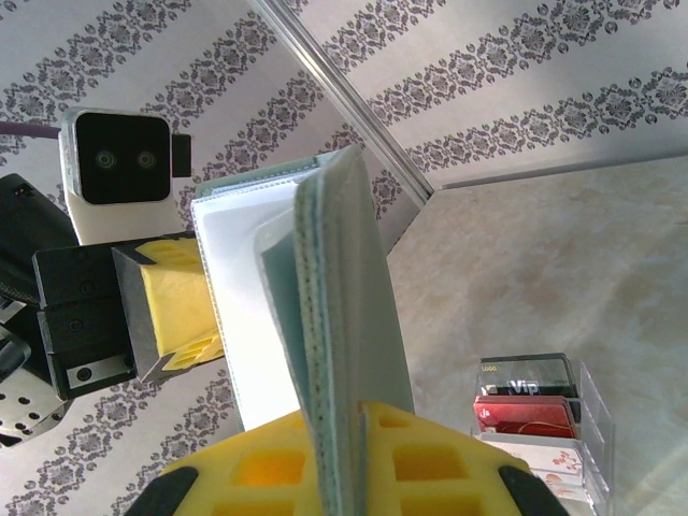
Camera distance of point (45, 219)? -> 24.2 centimetres
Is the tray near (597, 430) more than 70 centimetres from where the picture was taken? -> no
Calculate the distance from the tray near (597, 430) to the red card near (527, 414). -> 5.4 centimetres
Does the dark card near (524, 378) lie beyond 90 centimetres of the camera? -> no
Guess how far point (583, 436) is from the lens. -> 33.4 centimetres
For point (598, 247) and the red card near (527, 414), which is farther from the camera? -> point (598, 247)
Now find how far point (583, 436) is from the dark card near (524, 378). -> 6.7 centimetres
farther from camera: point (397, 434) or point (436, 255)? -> point (436, 255)
